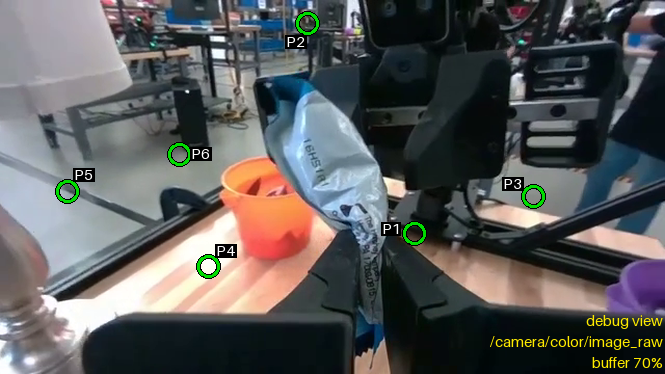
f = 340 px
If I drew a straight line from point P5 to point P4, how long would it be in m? About 2.83 m.
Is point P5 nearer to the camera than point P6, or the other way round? Point P5.
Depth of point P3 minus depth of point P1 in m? About 1.98 m.
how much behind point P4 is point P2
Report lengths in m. About 4.93 m.
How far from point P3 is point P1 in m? About 2.42 m.
